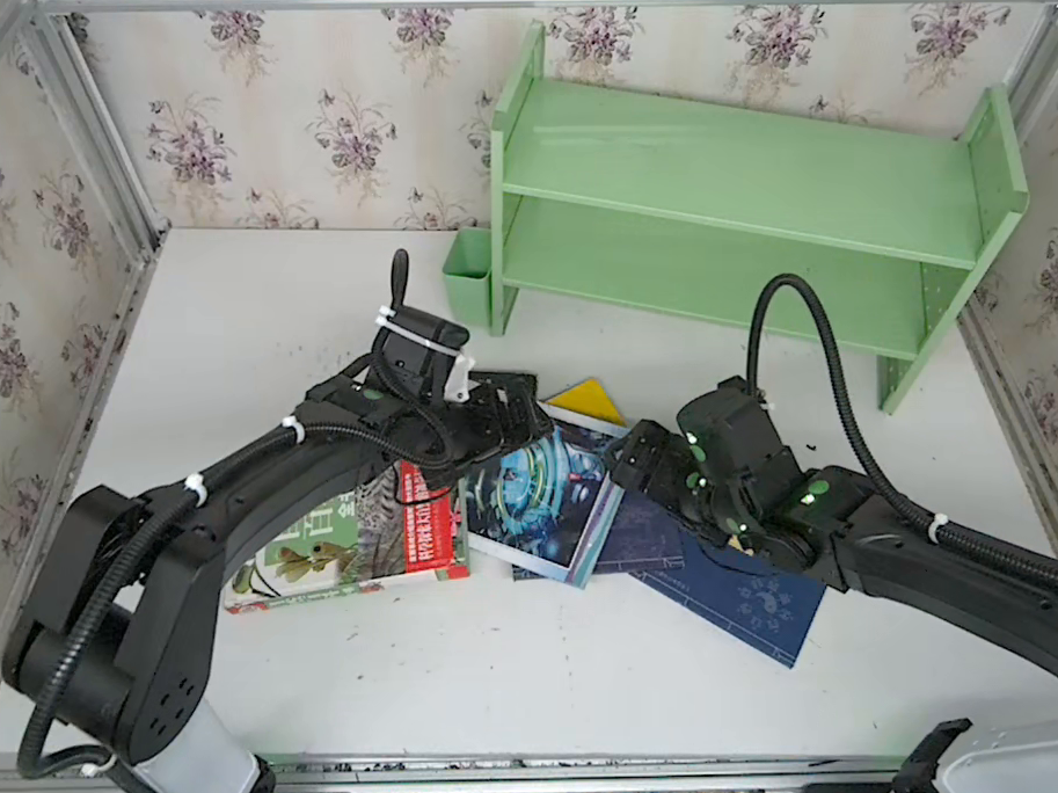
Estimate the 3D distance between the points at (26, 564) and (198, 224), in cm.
52.1
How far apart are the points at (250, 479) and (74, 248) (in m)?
0.73
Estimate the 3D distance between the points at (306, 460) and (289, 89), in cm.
71.7
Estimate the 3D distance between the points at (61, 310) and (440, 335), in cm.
62.9
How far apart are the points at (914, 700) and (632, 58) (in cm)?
80.6
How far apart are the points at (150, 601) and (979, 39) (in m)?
1.11
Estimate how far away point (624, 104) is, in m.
1.03
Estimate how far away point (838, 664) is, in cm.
84.2
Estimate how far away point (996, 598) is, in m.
0.50
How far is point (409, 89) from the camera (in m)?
1.13
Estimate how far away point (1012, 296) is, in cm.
115.8
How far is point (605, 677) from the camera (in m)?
0.84
